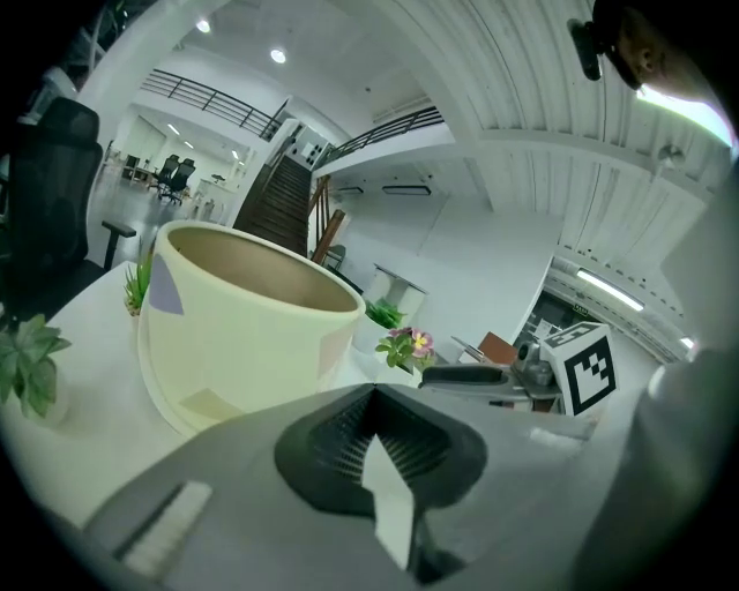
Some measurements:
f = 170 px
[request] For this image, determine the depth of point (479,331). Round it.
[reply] 203 cm
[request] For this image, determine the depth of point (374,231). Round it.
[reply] 359 cm
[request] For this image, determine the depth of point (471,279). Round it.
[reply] 222 cm
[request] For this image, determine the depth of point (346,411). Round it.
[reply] 7 cm
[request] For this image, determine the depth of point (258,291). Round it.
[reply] 20 cm
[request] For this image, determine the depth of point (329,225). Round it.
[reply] 270 cm
